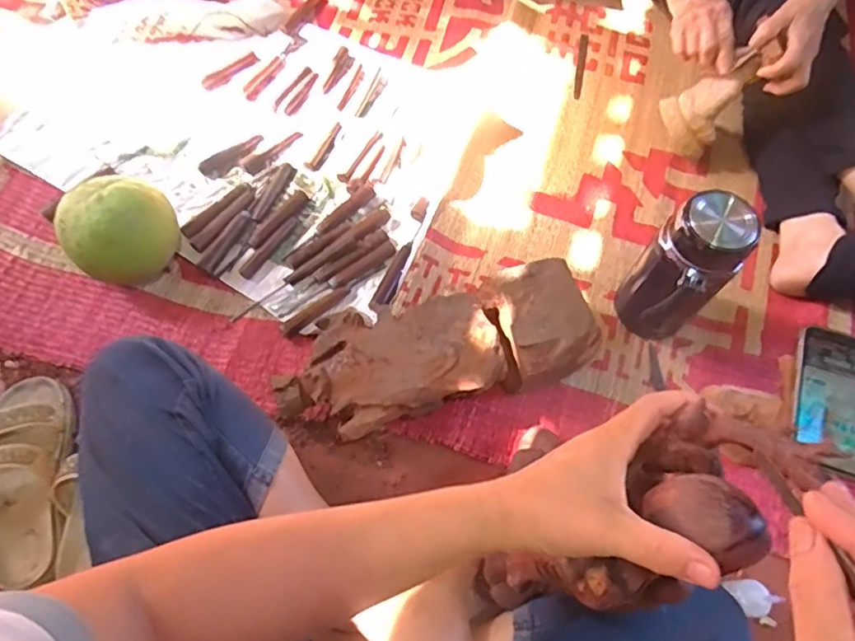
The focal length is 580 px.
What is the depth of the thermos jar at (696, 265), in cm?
69.6
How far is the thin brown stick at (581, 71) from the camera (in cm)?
101.3
